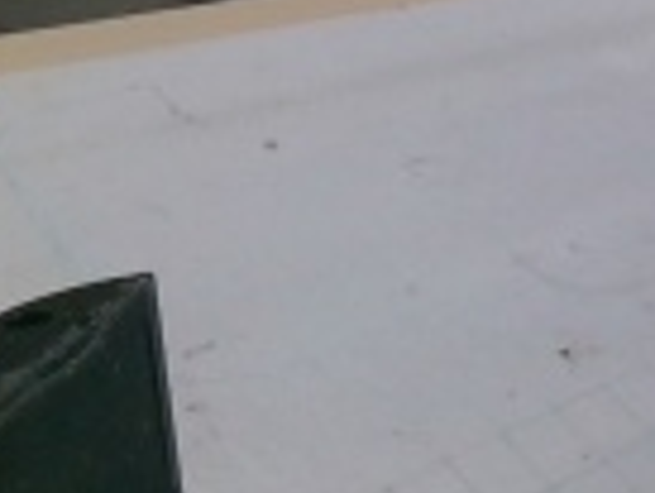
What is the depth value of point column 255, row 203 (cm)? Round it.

40 centimeters.

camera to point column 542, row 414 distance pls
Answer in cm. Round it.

31 centimeters.

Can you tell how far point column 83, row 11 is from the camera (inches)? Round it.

76 inches.

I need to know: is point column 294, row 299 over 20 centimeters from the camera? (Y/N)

Y.

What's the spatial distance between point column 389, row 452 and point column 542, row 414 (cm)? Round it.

5 centimeters.

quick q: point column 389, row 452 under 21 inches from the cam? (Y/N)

Y.

